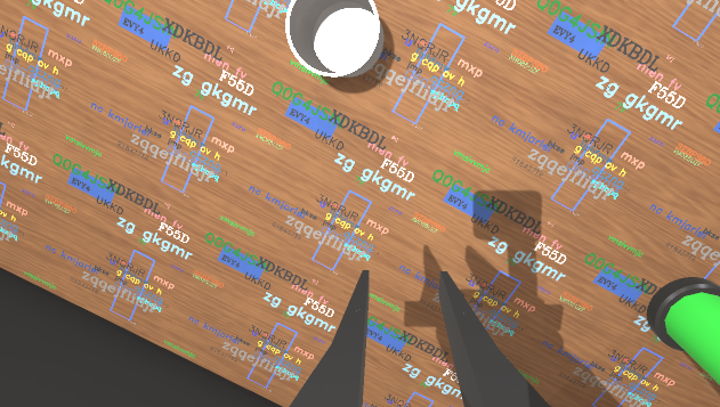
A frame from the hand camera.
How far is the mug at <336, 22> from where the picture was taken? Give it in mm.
436 mm

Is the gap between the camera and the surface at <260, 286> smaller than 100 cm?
Yes

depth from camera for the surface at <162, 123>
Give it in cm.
48.9 cm

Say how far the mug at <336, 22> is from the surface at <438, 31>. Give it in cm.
10.9 cm

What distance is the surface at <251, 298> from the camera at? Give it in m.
0.547 m

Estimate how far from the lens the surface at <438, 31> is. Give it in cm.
43.3 cm

